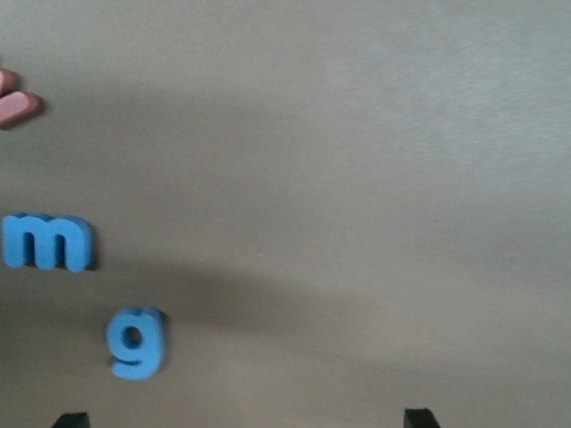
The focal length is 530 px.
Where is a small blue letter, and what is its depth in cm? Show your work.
Position in the image: (138, 358)
Edge pixels: (135, 308), (135, 379)
Size in pixels = 379 − 308 = 71 px
Physical size ≈ 3.4 cm
Depth = focal length × physical size / size in pixels = 530 × 3.4 / 71 = 25.4 cm
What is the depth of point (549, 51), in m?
0.223
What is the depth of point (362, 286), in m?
0.246
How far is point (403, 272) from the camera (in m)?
0.245
